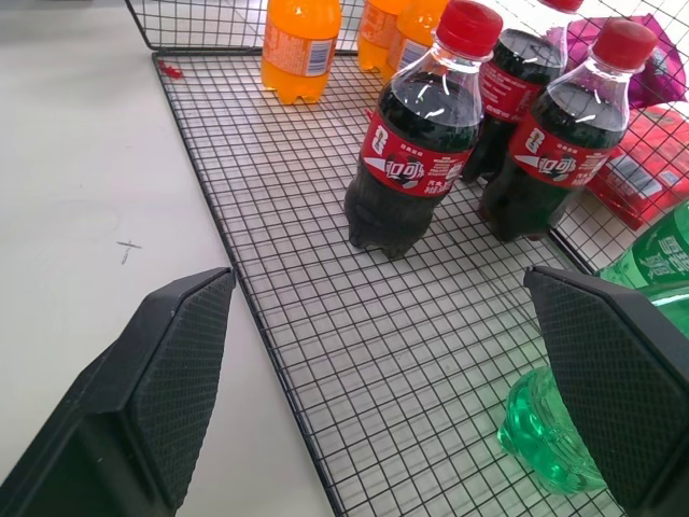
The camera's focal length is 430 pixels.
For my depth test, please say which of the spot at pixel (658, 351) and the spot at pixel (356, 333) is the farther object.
The spot at pixel (356, 333).

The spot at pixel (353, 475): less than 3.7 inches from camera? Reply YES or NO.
NO.

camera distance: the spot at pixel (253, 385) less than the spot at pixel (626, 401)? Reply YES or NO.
NO.

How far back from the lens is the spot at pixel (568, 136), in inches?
Around 10.4 inches.

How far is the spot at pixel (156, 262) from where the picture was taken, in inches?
Around 10.1 inches.

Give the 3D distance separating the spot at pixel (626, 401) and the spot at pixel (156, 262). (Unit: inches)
Around 9.7 inches.

